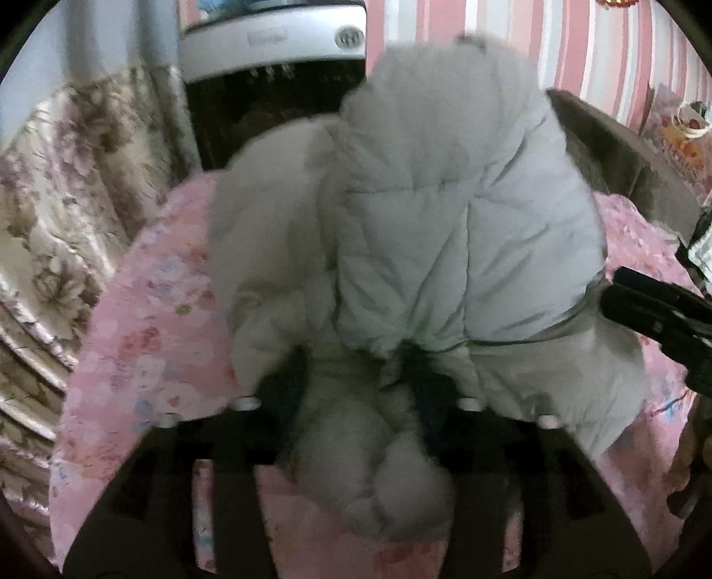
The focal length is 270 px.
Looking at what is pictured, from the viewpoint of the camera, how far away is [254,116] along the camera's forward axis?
0.44m

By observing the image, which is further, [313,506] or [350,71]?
[350,71]

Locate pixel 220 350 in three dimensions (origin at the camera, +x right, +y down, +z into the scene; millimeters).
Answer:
(-98, 47, 178)

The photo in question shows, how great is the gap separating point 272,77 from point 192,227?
1.056 ft

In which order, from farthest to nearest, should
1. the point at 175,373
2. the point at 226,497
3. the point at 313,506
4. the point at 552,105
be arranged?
the point at 552,105
the point at 175,373
the point at 313,506
the point at 226,497

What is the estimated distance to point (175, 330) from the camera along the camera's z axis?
7.34 inches

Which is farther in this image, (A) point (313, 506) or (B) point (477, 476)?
(A) point (313, 506)

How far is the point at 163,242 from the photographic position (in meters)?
0.26

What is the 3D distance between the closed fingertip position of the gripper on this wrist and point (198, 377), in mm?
118

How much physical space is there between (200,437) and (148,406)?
0.453 ft

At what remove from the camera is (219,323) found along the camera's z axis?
19.4 centimetres

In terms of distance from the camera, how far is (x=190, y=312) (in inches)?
7.86

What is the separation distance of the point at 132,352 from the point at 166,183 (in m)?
0.43

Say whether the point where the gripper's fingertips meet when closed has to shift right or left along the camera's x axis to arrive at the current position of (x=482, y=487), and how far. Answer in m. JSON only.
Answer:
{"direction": "right", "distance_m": 0.029}

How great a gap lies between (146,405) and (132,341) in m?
0.07

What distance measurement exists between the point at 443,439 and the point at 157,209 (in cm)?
59.2

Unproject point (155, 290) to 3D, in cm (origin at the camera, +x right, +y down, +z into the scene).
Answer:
(-19.3, 0.5, 21.4)

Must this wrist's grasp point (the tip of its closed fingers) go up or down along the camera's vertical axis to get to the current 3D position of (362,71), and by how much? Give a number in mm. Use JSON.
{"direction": "up", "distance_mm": 419}

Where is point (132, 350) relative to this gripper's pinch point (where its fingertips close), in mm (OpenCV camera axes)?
(-187, 20, 39)

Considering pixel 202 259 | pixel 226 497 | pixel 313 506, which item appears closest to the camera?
pixel 226 497

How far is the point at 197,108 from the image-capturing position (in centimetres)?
38.5

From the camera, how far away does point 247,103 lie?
0.41 metres

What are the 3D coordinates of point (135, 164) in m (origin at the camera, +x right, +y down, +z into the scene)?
(-0.401, -0.220, 0.341)

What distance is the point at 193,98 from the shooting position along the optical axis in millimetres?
366

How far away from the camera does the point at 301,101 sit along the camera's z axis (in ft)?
1.40

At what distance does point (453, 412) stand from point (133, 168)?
56.7 cm

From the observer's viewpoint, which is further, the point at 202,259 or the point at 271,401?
the point at 202,259
